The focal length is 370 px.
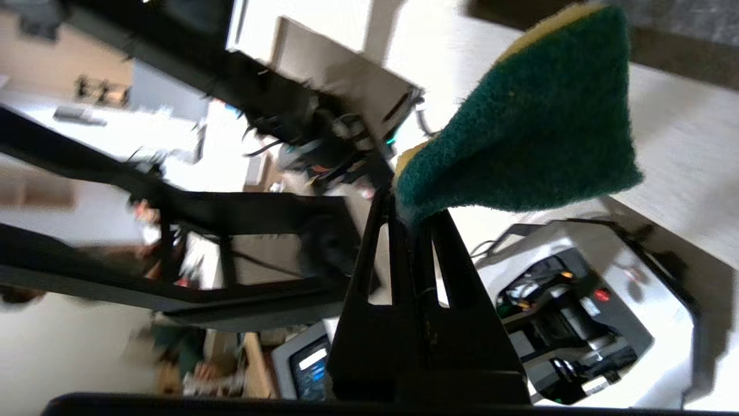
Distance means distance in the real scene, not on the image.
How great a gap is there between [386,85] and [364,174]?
1.567 m

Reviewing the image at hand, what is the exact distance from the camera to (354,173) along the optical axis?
64.5cm

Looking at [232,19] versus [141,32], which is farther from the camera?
[232,19]

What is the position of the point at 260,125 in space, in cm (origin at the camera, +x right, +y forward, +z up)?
(-16.7, 56.5, 12.6)

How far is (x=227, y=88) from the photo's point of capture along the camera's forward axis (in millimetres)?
526

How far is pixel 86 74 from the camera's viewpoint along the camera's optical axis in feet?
9.332

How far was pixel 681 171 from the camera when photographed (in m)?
0.271

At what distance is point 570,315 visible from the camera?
3.122 feet

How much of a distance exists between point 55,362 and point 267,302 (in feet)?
13.963

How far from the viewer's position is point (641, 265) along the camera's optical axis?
2.638 ft

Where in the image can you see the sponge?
(532, 121)

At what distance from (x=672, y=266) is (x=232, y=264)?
98.8 cm

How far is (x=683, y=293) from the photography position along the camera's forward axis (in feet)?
2.476

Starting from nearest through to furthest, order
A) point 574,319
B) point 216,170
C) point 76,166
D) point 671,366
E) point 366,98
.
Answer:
point 76,166, point 671,366, point 574,319, point 216,170, point 366,98

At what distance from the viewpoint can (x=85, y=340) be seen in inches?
132.24

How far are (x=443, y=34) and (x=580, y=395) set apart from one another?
3.108 feet

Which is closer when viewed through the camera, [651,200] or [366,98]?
[651,200]

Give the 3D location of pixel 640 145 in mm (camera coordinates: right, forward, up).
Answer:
(217, 294, 50)
